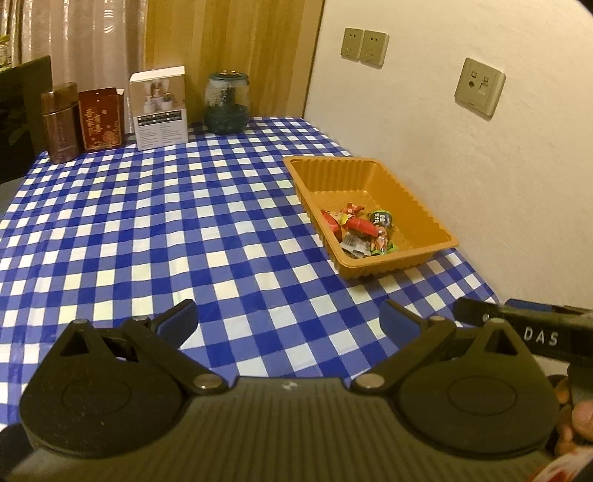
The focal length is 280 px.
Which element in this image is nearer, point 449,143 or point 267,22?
point 449,143

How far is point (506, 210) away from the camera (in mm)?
353

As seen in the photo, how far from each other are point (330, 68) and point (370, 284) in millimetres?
646

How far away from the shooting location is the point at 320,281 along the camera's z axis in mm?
371

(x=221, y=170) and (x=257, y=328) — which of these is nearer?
(x=257, y=328)

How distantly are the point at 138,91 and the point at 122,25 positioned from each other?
39.97 inches

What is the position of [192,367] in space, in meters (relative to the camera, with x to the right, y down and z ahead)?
(-0.026, 0.036, 0.065)

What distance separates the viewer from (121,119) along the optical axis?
568 mm

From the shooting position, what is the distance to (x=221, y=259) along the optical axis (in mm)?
379

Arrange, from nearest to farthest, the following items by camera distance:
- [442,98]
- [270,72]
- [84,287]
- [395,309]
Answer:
[395,309] → [84,287] → [442,98] → [270,72]

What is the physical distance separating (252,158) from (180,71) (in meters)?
0.282

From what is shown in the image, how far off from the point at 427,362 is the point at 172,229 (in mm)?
413

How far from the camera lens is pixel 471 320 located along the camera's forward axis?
0.157 metres

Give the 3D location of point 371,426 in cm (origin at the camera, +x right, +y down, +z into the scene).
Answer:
(1.7, 3.9, 4.5)

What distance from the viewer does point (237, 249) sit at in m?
0.396

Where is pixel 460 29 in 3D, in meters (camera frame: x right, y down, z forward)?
(0.311, -0.371, 0.321)

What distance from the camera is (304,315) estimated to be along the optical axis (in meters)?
0.325

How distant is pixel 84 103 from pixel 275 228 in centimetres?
56.6

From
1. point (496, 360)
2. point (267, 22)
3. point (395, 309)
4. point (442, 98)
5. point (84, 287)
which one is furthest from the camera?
point (267, 22)

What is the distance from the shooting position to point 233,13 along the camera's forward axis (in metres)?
0.568

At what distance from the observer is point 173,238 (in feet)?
1.304

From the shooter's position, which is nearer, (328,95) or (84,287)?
(84,287)
